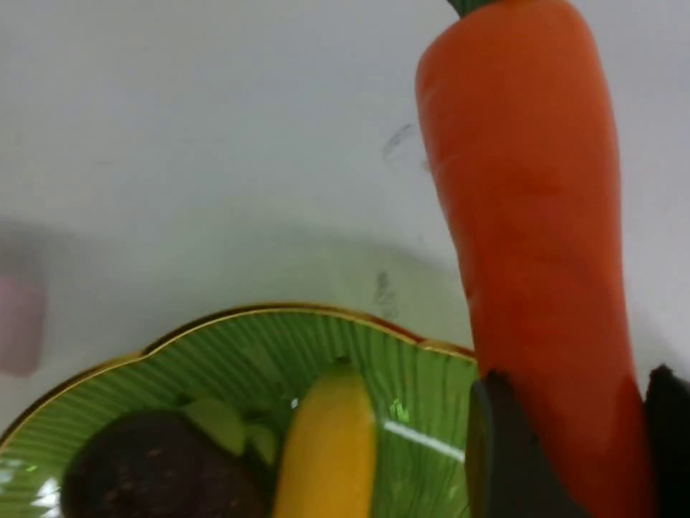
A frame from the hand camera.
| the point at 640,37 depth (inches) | 10 |
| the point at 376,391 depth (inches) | 8 |
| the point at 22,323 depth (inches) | 10 |
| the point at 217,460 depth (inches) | 7 |
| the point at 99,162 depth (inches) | 11 |
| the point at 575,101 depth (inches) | 4 |
